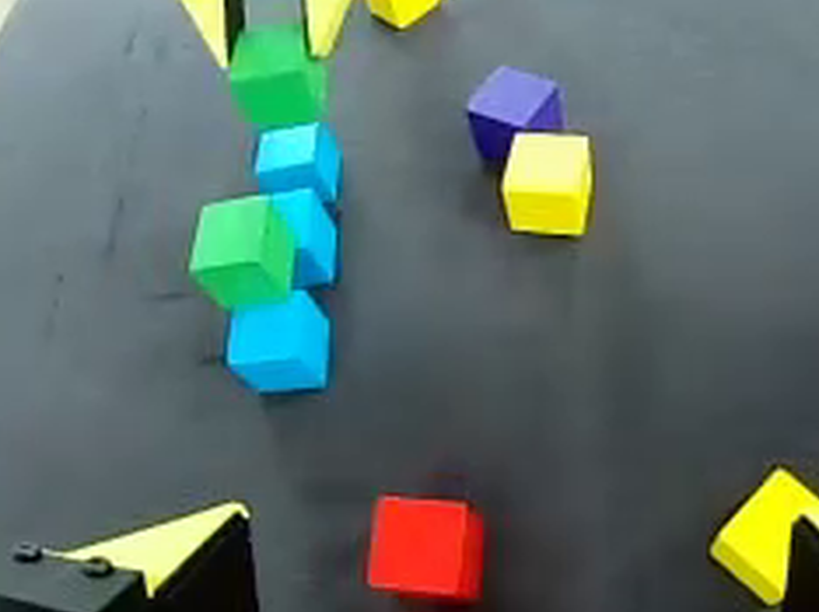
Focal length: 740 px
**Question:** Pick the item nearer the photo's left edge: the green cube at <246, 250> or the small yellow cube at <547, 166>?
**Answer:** the green cube

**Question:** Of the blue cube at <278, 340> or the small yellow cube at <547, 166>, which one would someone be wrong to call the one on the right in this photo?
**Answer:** the blue cube

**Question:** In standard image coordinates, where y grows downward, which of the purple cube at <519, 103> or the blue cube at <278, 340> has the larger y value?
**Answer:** the blue cube

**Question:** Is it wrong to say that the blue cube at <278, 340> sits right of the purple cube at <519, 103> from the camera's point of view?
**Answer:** yes

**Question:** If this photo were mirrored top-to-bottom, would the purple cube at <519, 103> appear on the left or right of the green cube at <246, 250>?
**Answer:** right

